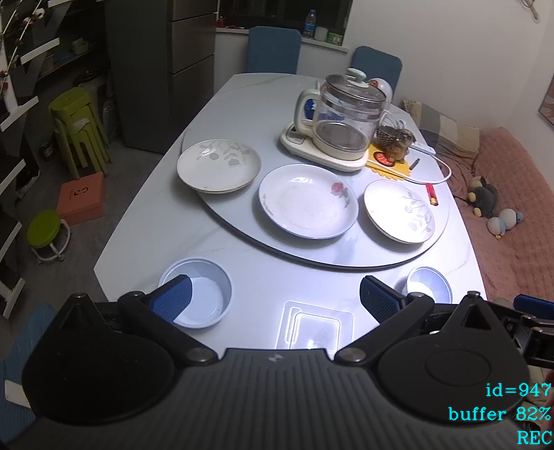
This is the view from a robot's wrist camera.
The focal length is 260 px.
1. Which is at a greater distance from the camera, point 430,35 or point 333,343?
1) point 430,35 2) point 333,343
1)
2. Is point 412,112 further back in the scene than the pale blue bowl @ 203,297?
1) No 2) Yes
2)
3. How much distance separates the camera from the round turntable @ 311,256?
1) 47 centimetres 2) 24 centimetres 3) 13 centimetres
1)
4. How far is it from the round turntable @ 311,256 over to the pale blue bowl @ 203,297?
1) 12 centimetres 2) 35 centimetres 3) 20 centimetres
3)
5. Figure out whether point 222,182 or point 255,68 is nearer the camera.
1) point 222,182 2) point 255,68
1)
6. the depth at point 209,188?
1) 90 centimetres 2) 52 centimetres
2)
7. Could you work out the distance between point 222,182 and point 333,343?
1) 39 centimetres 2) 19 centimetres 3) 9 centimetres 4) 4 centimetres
1)
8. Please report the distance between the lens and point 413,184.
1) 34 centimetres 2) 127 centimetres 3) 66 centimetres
3)
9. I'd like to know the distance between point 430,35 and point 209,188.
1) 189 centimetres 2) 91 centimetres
1)
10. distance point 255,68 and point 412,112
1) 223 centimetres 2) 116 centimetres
2)
